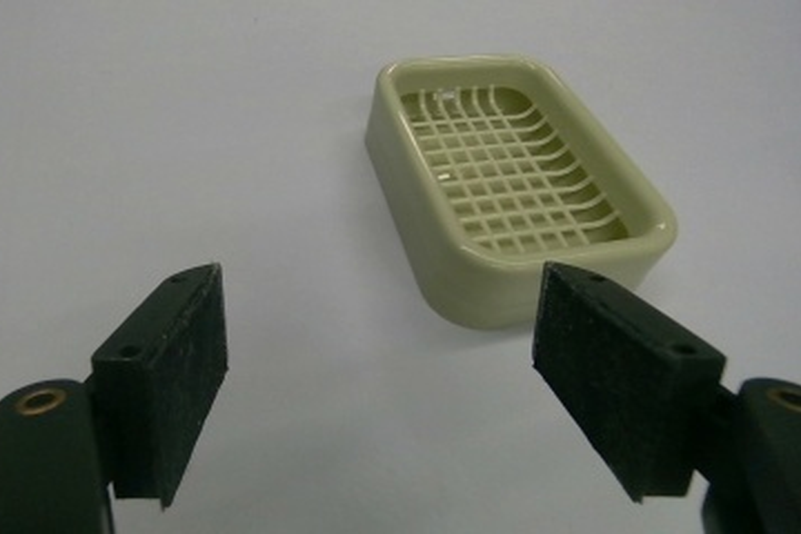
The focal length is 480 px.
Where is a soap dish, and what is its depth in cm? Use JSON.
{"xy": [519, 192], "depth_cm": 18.9}
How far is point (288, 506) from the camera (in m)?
0.13
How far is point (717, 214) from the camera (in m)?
0.22
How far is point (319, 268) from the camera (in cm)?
18.4
